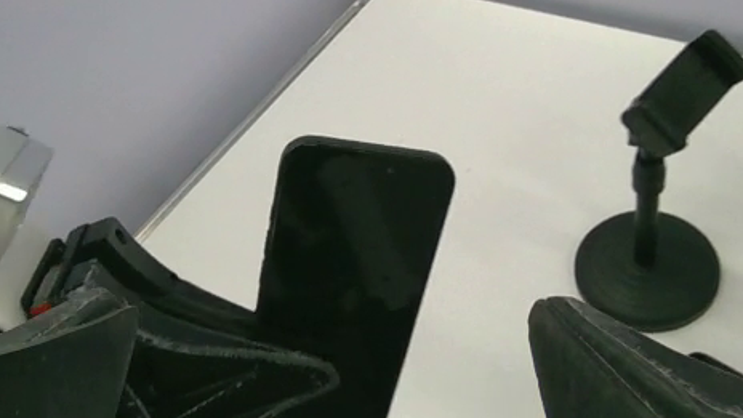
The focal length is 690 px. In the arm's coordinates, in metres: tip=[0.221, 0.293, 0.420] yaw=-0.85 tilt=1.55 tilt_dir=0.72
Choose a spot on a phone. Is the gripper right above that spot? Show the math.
Phone: at (359, 274)
Where the gripper would land: below the image
Error right in the image: about -0.026 m
Error up in the image: about 0.084 m
Image right, in the arm's axes = (cos(yaw), sin(yaw)) = (cos(-0.85), sin(-0.85)) = (0.660, -0.751)
Image up, in the arm's axes = (-sin(yaw), cos(yaw)) = (0.751, 0.660)
Move = error right * image right + error up * image up = -0.026 * (0.660, -0.751) + 0.084 * (0.751, 0.660) = (0.046, 0.075) m
New position = tip + move = (0.221, 0.293) + (0.046, 0.075) = (0.267, 0.368) m
Length of the move = sqrt(0.046^2 + 0.075^2) = 0.088 m
Lined up (within 0.02 m)? 0.088 >= 0.02, so no
